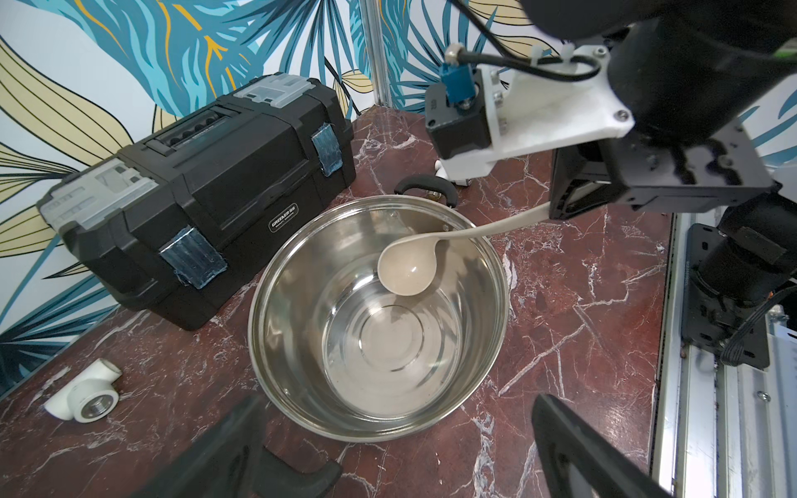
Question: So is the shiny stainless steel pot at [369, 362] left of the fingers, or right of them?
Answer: That's left.

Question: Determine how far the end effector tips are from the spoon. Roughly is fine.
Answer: approx 12 in

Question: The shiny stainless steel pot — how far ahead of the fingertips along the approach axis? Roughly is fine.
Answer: 8 in or so.

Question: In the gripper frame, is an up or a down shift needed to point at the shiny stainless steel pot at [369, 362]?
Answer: Move the gripper down.

